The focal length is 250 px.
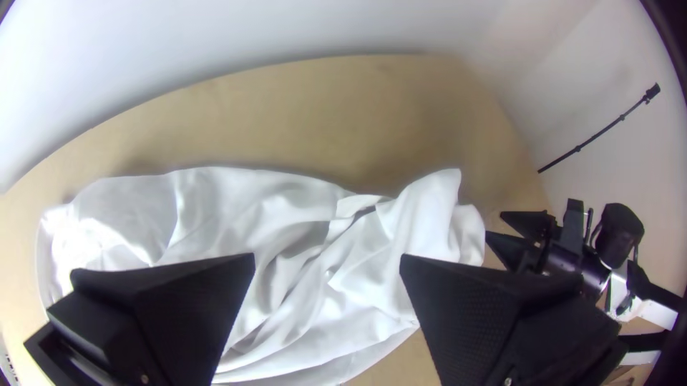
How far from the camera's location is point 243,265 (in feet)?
0.319

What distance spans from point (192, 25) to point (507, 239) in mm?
552

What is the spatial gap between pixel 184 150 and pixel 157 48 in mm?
224

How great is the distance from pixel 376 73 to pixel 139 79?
433 mm

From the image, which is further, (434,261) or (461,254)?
(461,254)

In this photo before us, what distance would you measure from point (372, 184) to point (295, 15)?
34.6 centimetres

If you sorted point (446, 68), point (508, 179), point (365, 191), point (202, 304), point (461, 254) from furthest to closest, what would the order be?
1. point (446, 68)
2. point (508, 179)
3. point (365, 191)
4. point (461, 254)
5. point (202, 304)

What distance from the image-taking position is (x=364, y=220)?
24.9cm

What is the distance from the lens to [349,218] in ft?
0.831

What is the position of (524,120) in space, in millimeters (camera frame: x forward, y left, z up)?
(1222, -1352, 528)

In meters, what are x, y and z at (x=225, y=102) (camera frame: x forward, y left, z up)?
(0.296, 0.136, 0.128)

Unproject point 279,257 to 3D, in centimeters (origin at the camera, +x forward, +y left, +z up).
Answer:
(24.2, 4.7, -6.1)

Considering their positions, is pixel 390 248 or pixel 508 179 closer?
pixel 390 248

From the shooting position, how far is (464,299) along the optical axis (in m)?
0.061

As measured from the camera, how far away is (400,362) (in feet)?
0.751

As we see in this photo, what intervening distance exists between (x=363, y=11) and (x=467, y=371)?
1.866 ft

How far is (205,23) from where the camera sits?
0.295 meters

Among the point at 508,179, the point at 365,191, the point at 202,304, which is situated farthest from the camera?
the point at 508,179

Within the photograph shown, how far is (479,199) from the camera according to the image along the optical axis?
1.130 feet

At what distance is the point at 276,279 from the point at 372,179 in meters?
0.168

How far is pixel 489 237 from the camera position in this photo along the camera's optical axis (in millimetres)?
261

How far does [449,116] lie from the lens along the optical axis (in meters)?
0.400

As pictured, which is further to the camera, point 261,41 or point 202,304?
point 261,41
